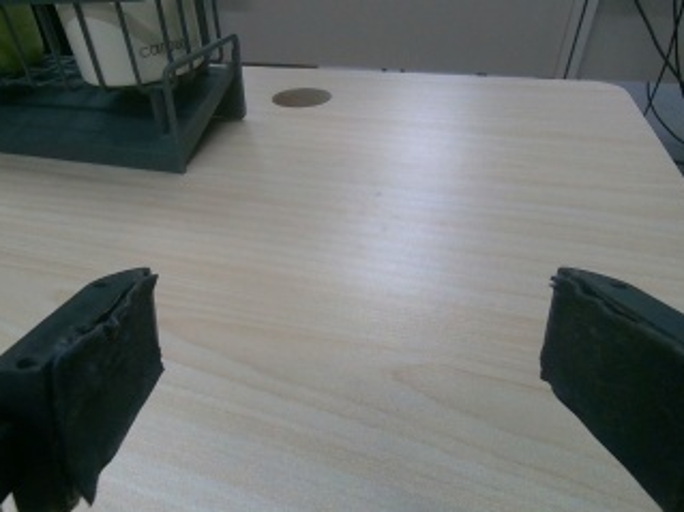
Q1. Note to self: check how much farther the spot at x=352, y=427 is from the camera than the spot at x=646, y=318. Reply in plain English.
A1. I'd say 7.0 cm.

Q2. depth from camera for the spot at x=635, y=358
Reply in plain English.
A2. It's about 7.5 cm away.

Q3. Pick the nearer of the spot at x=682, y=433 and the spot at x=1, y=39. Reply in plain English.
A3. Pretty sure it's the spot at x=682, y=433.

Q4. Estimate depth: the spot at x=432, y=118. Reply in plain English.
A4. I'd estimate 34.6 cm.

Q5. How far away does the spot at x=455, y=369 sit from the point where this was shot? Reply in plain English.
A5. Somewhere near 16.2 cm.

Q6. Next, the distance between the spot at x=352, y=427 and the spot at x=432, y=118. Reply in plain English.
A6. Roughly 26.0 cm in a straight line.

